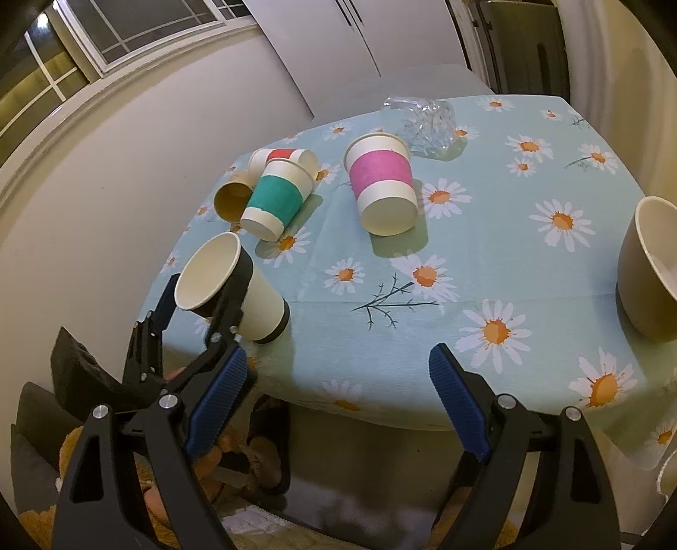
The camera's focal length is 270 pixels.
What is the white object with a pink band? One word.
Cup

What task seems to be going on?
Handling cups on a table

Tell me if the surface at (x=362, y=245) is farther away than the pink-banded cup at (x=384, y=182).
yes

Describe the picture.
Several cups, some with colored bands, and a clear plastic item are on a table with a light blue daisy cloth, with dark gripper parts in the foreground.

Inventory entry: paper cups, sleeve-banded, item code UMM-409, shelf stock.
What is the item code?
The item code is UMM-409.

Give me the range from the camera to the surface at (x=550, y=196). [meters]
0.194 m

